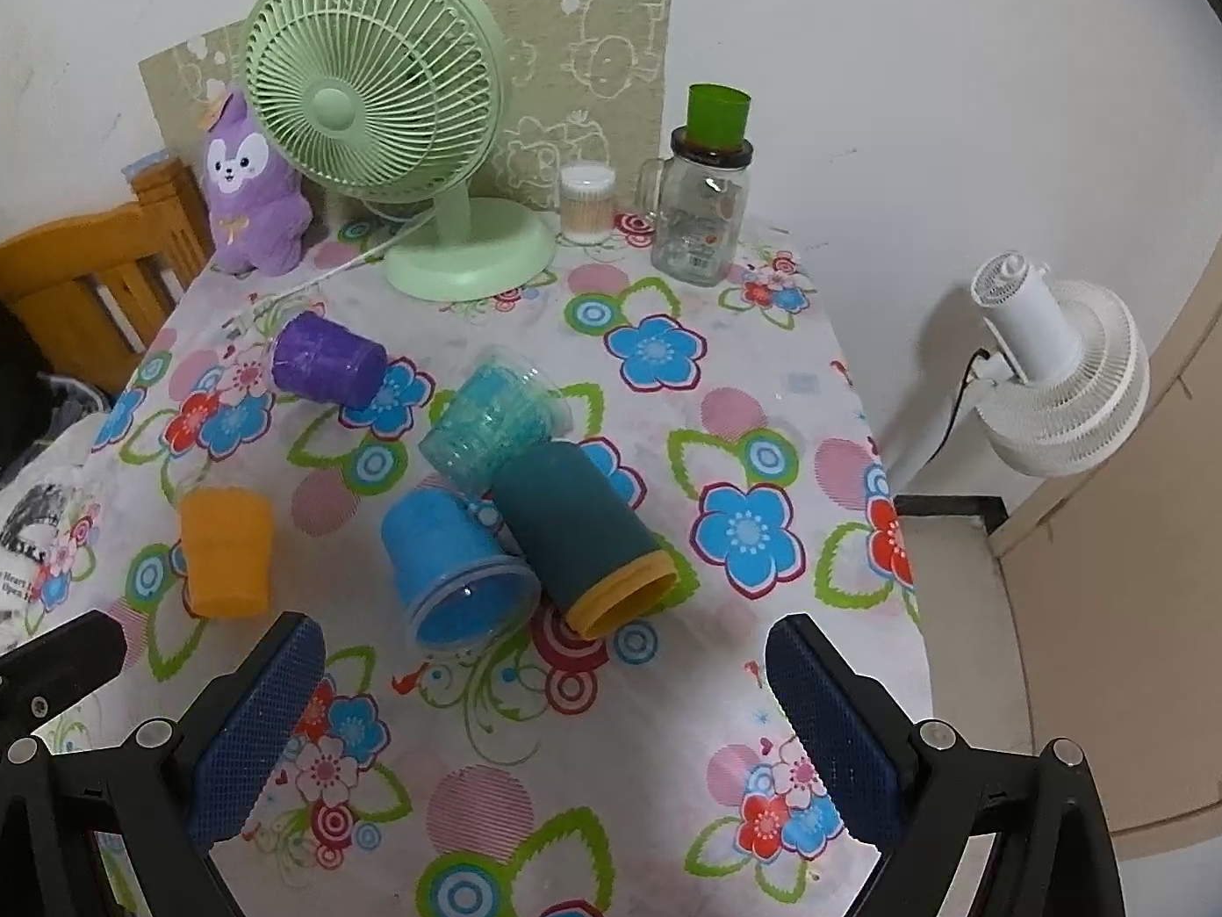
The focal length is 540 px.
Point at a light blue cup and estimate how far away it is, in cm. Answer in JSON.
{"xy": [452, 567], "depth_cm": 25.5}
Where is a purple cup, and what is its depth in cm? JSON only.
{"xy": [320, 361], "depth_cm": 36.8}
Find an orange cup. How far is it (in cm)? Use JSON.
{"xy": [228, 523], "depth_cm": 28.7}
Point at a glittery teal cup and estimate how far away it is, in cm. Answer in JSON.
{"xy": [506, 408], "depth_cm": 32.6}
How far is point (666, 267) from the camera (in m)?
0.482
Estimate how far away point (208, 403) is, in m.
0.422
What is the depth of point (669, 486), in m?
0.359
